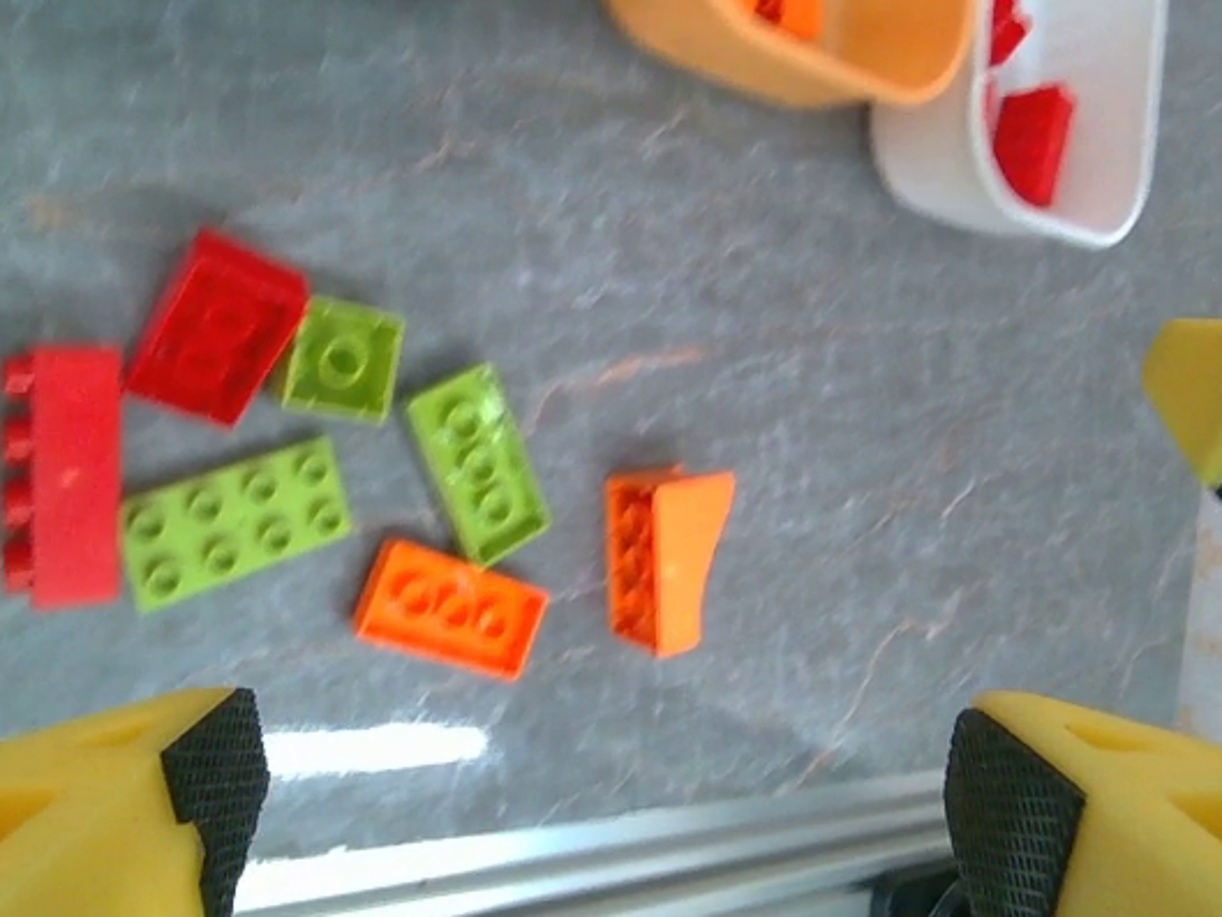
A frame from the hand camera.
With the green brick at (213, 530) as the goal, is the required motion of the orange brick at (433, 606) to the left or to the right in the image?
left
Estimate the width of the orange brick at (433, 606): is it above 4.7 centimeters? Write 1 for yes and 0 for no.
0
